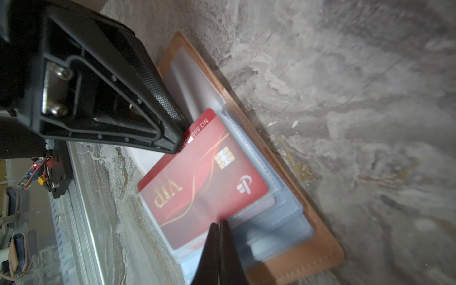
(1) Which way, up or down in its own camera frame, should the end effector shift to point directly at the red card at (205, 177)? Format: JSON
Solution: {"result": "up"}
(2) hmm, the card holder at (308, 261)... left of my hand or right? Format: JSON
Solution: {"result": "right"}
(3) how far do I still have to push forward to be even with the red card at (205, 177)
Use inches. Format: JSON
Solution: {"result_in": 0.6}
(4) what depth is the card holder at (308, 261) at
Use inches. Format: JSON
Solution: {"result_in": 3.0}
